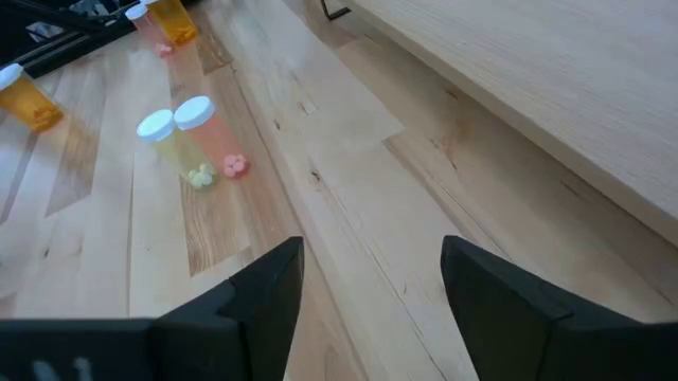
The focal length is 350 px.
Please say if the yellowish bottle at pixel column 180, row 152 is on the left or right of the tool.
left

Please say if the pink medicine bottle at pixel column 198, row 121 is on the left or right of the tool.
left

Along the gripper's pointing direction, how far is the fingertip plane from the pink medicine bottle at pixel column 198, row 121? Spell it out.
five inches

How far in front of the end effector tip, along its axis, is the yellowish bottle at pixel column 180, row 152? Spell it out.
six inches

